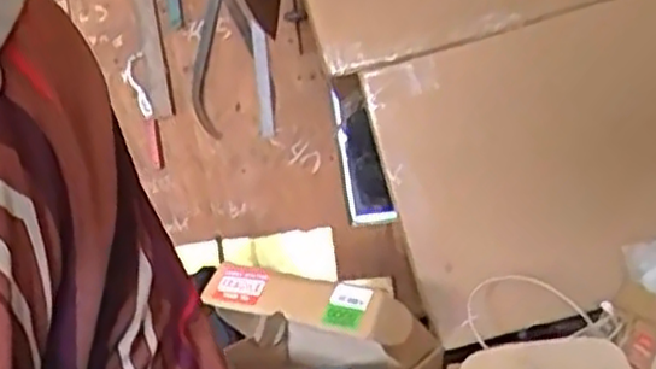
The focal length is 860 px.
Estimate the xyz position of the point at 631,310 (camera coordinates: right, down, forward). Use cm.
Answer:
(37.3, 15.5, 107.0)

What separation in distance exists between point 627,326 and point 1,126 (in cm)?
95.6

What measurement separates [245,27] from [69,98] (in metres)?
1.637

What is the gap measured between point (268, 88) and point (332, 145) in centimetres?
18.9

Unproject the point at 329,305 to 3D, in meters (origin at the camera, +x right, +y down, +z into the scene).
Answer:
(0.002, 0.151, 1.073)

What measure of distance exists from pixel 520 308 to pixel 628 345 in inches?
8.95

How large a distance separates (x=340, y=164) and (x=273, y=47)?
0.999ft

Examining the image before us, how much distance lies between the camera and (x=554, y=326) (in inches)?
46.52

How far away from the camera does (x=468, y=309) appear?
3.831ft

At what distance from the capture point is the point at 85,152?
0.782 ft

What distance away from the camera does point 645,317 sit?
102.5 cm

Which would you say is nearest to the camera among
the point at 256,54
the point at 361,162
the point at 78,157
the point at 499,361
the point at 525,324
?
the point at 78,157

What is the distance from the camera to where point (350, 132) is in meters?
1.991

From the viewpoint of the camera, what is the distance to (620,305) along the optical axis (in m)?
1.106

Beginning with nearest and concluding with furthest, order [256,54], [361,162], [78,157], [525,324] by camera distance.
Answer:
[78,157] < [525,324] < [256,54] < [361,162]

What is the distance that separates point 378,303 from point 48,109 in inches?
33.13

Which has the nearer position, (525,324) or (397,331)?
(397,331)

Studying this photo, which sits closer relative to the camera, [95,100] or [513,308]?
[95,100]

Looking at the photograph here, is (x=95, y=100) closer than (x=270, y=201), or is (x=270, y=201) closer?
(x=95, y=100)

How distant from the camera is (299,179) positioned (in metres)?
1.931

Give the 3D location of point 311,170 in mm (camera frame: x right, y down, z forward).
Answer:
(-36, -31, 1916)

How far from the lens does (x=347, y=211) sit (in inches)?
77.42

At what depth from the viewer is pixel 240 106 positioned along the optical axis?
1.902 metres
